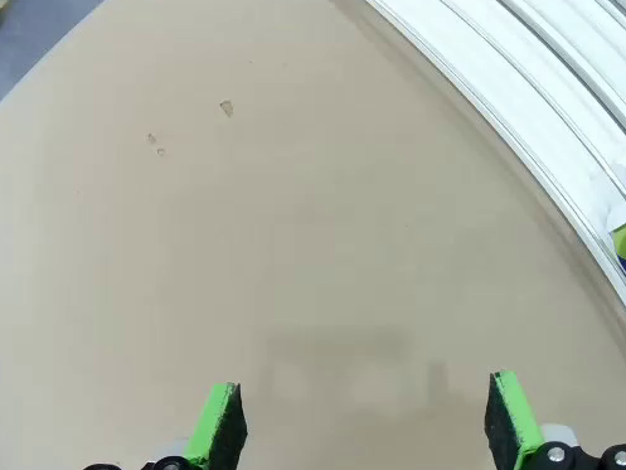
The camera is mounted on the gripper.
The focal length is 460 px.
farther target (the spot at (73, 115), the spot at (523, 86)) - the spot at (73, 115)
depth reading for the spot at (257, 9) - 30 centimetres
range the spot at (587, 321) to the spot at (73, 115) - 39 centimetres
